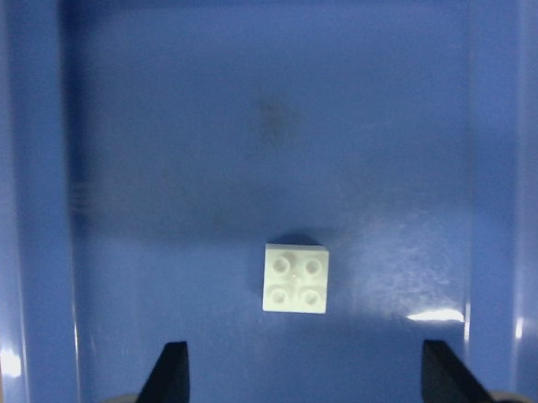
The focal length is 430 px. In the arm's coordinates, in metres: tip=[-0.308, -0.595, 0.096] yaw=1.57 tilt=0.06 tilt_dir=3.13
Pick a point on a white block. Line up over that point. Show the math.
White block: pixel (295, 269)
Going straight down, the gripper lands at: (297, 294)
Offset right in the image: about -0.001 m
Offset up in the image: about 0.014 m
Image right, in the arm's axes = (cos(yaw), sin(yaw)) = (cos(1.57), sin(1.57)) = (0.001, 1.000)
Image up, in the arm's axes = (-sin(yaw), cos(yaw)) = (-1.000, 0.001)
Move = offset right * image right + offset up * image up = -0.001 * (0.001, 1.000) + 0.014 * (-1.000, 0.001) = (-0.014, -0.001) m
Target = tip + move = (-0.308, -0.595) + (-0.014, -0.001) = (-0.322, -0.596) m
Length of the move = sqrt((-0.014)^2 + (-0.001)^2) = 0.014 m
Lined up before the move (within 0.02 m)? 0.014 < 0.02, so yes
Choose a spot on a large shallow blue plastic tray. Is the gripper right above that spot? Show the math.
Large shallow blue plastic tray: pixel (181, 123)
Going straight down, the gripper lands at: (297, 294)
Offset right in the image: about -0.066 m
Offset up in the image: about 0.098 m
Image right, in the arm's axes = (cos(yaw), sin(yaw)) = (cos(1.57), sin(1.57)) = (0.001, 1.000)
Image up, in the arm's axes = (-sin(yaw), cos(yaw)) = (-1.000, 0.001)
Move = offset right * image right + offset up * image up = -0.066 * (0.001, 1.000) + 0.098 * (-1.000, 0.001) = (-0.098, -0.066) m
Target = tip + move = (-0.308, -0.595) + (-0.098, -0.066) = (-0.406, -0.661) m
Length of the move = sqrt((-0.098)^2 + (-0.066)^2) = 0.118 m
Lined up (within 0.02 m)? 0.118 >= 0.02, so no
